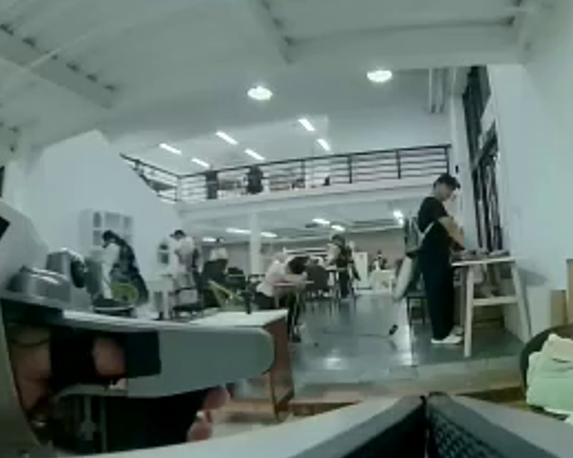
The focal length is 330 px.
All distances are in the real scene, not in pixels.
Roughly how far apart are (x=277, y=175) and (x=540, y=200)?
3350 millimetres

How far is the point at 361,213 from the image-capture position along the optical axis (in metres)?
4.12

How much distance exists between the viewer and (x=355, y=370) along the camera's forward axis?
2.57 metres

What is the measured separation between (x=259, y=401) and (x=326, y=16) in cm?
277.4

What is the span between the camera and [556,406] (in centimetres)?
93.0

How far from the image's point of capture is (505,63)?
6.928 ft

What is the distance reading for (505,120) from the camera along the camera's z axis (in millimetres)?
2813

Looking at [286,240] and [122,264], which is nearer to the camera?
[286,240]

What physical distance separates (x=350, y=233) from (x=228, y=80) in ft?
7.46

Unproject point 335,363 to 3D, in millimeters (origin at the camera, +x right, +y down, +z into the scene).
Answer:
(364, 1166, 2806)

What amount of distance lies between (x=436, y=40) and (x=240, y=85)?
165.5 centimetres

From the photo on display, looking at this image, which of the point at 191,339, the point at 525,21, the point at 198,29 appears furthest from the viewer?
the point at 198,29

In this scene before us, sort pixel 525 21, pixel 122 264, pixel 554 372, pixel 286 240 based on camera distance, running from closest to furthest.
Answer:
pixel 554 372, pixel 525 21, pixel 286 240, pixel 122 264

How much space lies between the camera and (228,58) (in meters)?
2.80

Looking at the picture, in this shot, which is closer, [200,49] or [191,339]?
[191,339]

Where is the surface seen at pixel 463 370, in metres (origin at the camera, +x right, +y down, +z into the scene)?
(1.200, 1.057, 2.061)

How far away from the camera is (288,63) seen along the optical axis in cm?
263.5

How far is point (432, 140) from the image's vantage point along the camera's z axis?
392.2cm

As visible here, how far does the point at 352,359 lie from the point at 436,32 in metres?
2.85

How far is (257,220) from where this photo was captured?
4607 millimetres

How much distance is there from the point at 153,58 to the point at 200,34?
56.9 cm

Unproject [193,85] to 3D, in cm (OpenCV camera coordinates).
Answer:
(-86.7, -122.8, 298.2)

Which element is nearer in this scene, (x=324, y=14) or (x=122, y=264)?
(x=324, y=14)
